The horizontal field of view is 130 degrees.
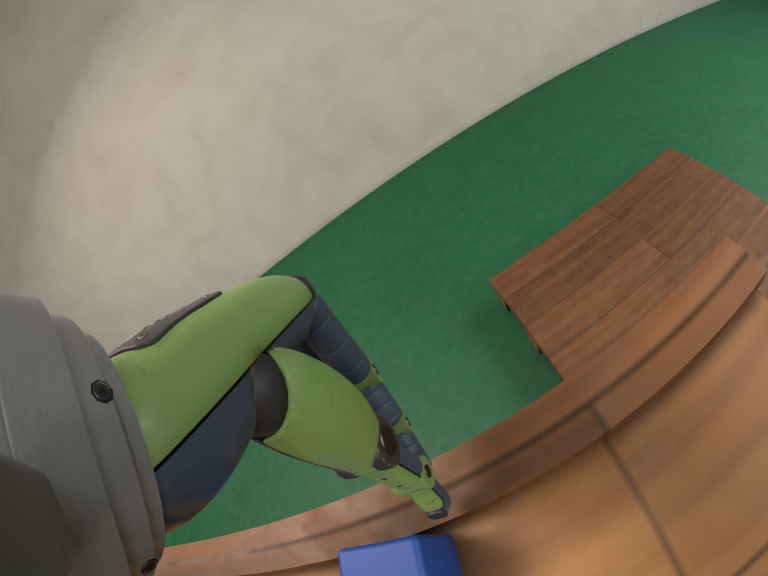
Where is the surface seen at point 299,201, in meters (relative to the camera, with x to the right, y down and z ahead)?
(-0.645, -0.660, 2.466)

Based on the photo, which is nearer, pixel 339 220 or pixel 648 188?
pixel 648 188

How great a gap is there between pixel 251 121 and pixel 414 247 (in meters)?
1.424

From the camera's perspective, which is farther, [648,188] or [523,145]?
[523,145]

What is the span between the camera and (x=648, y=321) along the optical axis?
0.157m

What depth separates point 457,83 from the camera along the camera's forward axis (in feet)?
7.138

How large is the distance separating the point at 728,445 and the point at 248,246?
2816 mm

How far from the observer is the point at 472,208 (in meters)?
1.790

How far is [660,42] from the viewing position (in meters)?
1.774

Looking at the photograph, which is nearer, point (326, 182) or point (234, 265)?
point (326, 182)

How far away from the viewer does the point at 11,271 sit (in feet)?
6.101

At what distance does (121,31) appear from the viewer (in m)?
1.287

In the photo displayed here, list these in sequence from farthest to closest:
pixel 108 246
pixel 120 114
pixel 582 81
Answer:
pixel 108 246, pixel 582 81, pixel 120 114

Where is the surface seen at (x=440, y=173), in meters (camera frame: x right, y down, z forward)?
(0.386, -0.782, 2.196)

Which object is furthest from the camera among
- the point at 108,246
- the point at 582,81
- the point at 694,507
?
the point at 108,246

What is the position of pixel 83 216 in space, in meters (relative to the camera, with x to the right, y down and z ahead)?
(-2.446, -0.582, 1.938)

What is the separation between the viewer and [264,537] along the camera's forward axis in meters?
0.202

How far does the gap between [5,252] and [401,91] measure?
12.864 feet

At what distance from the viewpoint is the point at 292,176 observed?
91.81 inches

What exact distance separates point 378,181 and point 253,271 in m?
1.280

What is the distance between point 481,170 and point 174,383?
7.069 ft

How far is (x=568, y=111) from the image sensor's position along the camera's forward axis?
6.111ft

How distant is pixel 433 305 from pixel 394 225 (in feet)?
2.496
